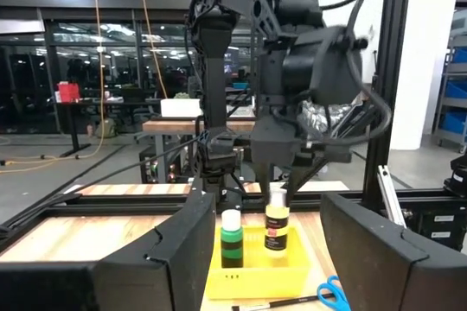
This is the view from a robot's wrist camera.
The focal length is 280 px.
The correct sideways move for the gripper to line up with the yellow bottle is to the right.
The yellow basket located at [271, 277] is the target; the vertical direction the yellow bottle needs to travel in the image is down.
